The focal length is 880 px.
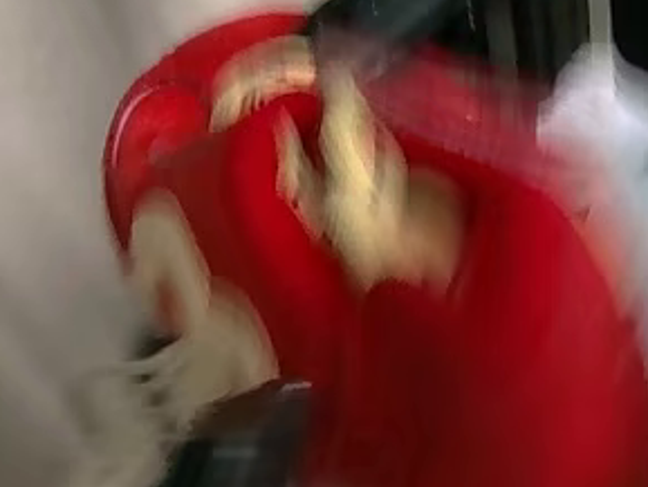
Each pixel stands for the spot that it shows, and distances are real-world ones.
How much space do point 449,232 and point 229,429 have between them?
37 millimetres

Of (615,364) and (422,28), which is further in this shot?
(422,28)

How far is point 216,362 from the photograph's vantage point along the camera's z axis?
13.6cm

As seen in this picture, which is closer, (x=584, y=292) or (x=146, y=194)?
(x=584, y=292)

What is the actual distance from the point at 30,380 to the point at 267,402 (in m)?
0.21

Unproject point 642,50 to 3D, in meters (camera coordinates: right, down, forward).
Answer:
(0.076, -0.046, 0.207)

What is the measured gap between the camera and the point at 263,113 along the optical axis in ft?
0.42

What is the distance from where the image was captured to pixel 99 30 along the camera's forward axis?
34.8 centimetres

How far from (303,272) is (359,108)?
0.077 ft

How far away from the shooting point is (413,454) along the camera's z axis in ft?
0.34

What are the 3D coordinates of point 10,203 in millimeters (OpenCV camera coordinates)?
(-97, -12, 289)

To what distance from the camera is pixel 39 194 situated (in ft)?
0.99

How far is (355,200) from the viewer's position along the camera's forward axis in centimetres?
11.3

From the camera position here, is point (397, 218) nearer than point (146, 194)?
Yes

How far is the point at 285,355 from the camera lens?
120 millimetres

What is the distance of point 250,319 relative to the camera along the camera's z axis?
0.13 metres

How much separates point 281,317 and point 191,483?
0.04m

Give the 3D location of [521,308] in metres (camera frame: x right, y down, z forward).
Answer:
(0.022, 0.007, 0.095)

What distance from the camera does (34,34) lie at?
0.32 metres
